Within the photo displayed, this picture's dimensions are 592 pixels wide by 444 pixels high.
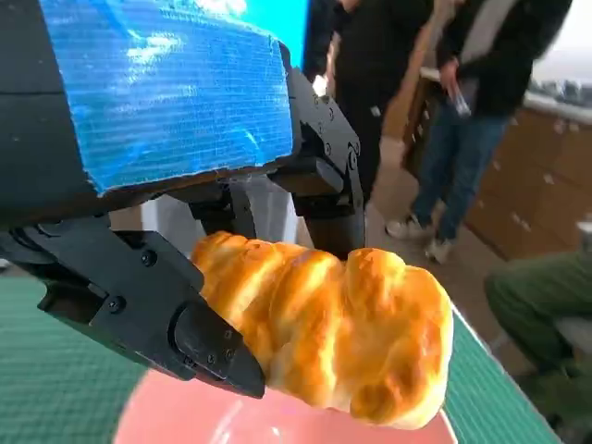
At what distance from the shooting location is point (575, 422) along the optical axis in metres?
0.865

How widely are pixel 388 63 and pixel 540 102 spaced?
941 millimetres

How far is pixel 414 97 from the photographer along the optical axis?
3405 millimetres

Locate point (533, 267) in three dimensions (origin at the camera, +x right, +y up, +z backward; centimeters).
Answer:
(66.5, -12.1, -100.3)

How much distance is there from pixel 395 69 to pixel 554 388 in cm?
135.5

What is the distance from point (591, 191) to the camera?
5.351ft

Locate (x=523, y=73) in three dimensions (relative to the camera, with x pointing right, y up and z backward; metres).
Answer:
(0.958, 0.633, -1.507)

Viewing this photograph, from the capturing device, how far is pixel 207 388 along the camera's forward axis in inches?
10.45

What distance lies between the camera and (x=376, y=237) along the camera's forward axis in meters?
2.170

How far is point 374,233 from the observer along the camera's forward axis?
7.268 feet

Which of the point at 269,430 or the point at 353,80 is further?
the point at 353,80

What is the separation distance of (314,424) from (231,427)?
0.066 meters

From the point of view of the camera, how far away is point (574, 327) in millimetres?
927

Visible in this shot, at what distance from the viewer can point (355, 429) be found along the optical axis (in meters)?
0.272

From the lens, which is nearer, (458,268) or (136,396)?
(136,396)

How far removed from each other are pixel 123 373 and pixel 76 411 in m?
0.045

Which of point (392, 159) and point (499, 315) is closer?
point (499, 315)
